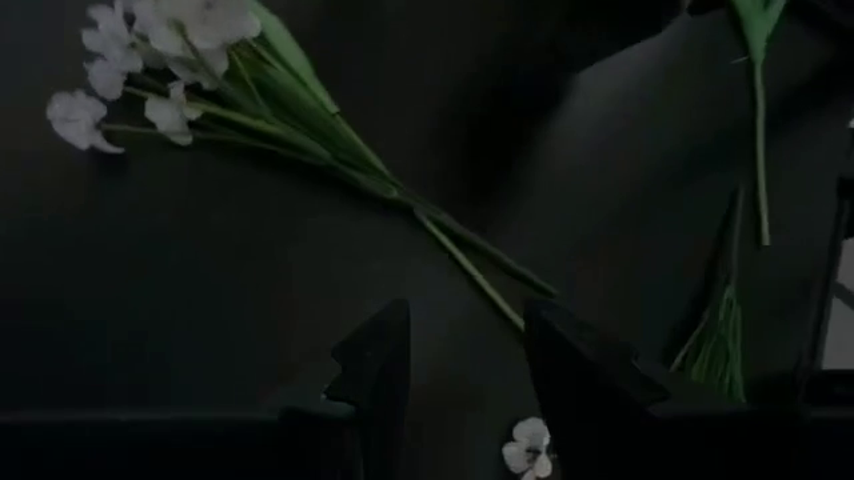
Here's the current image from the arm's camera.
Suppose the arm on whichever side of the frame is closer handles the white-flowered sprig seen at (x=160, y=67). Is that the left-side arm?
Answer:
Yes.
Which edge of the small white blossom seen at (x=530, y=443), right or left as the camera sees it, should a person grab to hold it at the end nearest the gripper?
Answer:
Left.
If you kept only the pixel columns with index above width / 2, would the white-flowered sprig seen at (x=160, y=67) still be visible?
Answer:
No.
